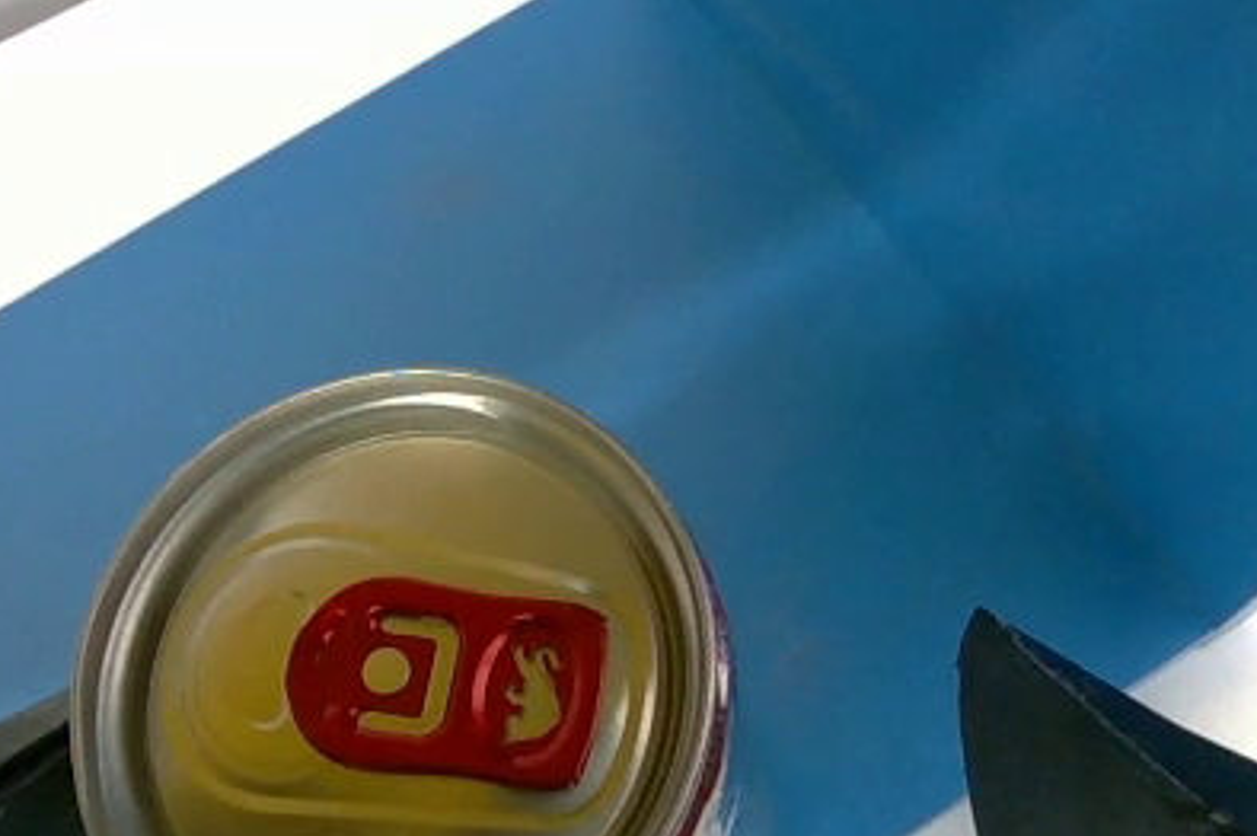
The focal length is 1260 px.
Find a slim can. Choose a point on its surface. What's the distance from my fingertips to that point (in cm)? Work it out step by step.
Where the fingertips would meet: pixel (606, 657), depth: about 14.9 cm
Slim can: pixel (403, 697), depth: about 9.3 cm
Forward = object depth - fingertip depth = 9.3 - 14.9 = -5.6 cm
Right of the fingertips: about -1.3 cm
Down from the fingertips: about -0.4 cm
Distance = sqrt(forward^2 + right^2 + down^2) = sqrt((-5.6)^2 + (-1.3)^2 + (-0.4)^2) = 5.8 cm
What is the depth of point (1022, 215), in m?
0.202
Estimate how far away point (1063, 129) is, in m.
0.177
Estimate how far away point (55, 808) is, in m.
0.100
